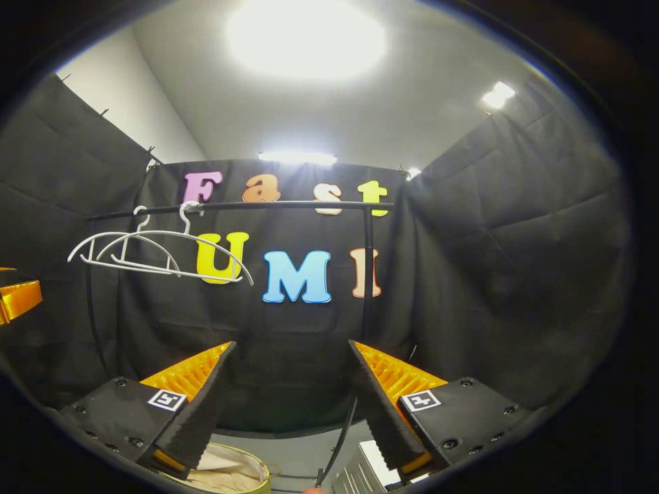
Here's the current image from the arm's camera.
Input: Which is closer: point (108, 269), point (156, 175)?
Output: Point (108, 269)
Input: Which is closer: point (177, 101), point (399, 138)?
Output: Point (177, 101)
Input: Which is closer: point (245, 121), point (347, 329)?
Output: Point (347, 329)
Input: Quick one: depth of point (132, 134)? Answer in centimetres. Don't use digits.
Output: One hundred seventeen centimetres
